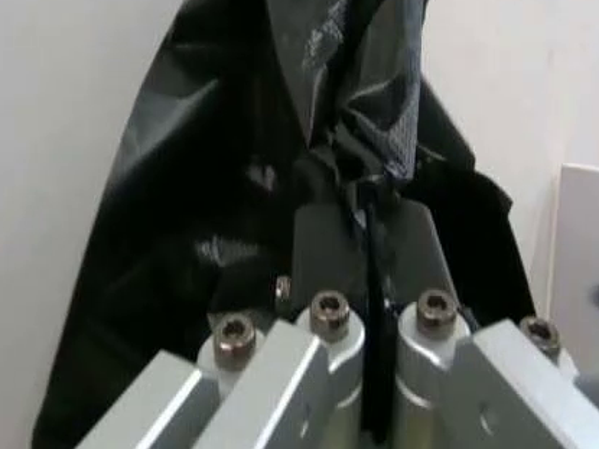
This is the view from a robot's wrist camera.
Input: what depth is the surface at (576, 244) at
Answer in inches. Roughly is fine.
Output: ~27in
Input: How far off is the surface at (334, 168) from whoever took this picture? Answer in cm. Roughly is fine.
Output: ~13cm
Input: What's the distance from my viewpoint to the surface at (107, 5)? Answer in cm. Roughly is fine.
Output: ~26cm
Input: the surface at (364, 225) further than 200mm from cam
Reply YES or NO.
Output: NO
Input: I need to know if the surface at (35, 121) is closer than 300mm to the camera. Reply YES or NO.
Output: YES
